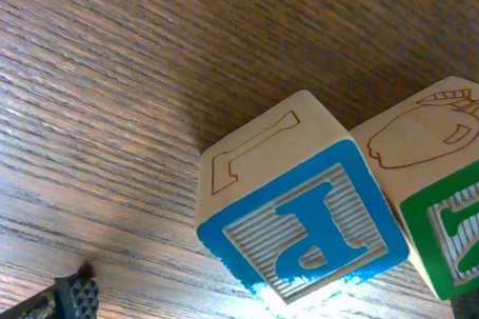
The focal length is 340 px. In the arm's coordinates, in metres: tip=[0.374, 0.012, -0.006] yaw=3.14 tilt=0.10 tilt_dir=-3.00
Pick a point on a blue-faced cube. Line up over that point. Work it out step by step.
Blue-faced cube: pixel (298, 227)
Going straight down, the gripper lands at: (256, 271)
Gap right in the picture ≈ 0.005 m
Gap up in the picture ≈ 0.038 m
Picture right, in the arm's axes = (cos(yaw), sin(yaw)) = (cos(3.14), sin(3.14)) = (-1.000, 0.002)
Picture up, in the arm's axes = (-sin(yaw), cos(yaw)) = (-0.002, -1.000)
Move = gap right × picture right + gap up × picture up = 0.005 × (-1.000, 0.002) + 0.038 × (-0.002, -1.000) = (-0.005, -0.038) m
New position = tip + move = (0.374, 0.012) + (-0.005, -0.038) = (0.369, -0.026) m
Distance to move = √((-0.005)² + (-0.038)²) = 0.038 m
Lined up already (within 0.02 m)? 0.038 ≥ 0.02, so no
